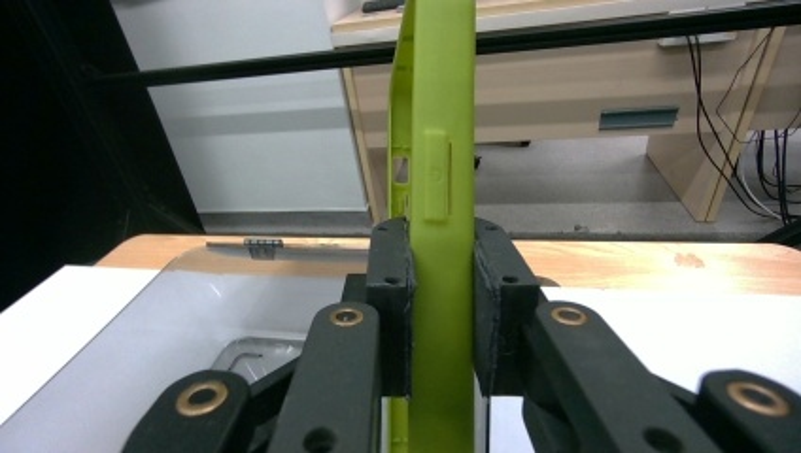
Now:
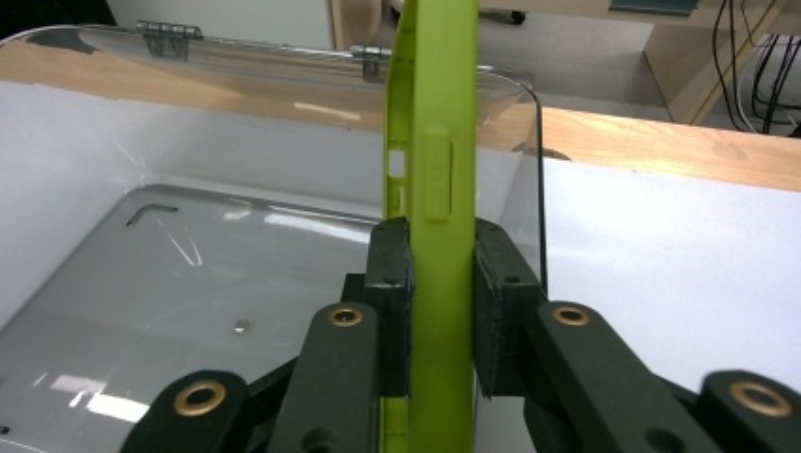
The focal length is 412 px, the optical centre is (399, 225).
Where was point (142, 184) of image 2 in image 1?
[236, 338]
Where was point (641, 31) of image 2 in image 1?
[638, 137]
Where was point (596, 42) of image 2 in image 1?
[599, 152]
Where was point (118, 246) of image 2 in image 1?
hidden
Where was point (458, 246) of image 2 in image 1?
moved
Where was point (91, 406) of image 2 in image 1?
out of view
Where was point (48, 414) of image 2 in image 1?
out of view
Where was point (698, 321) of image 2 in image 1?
hidden
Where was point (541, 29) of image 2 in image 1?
[547, 147]
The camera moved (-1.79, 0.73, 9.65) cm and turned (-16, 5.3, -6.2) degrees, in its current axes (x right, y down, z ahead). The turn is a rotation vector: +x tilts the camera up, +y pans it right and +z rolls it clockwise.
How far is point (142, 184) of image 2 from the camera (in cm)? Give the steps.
Match in image 1: (236, 338)
Lens distortion: small
With the camera's turn undone = (236, 338) rotated by (16, -5.3, 6.2) degrees = (191, 202)
Shift in x = 191 − 142 = 49 px
Pixels from centre = 191 − 399 = -208 px
Depth = (focal length × move right − pixels from centre × move ahead) / shift = (412 × (-1.79) − (-208) × 9.65) / 49 = (-737.48 − (-2007.2)) / 49 = 1269.72 / 49 = 25.9 cm
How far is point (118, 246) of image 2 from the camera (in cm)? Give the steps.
Match in image 1: hidden, so can't triangulate
Depth ≈ 22.8 cm
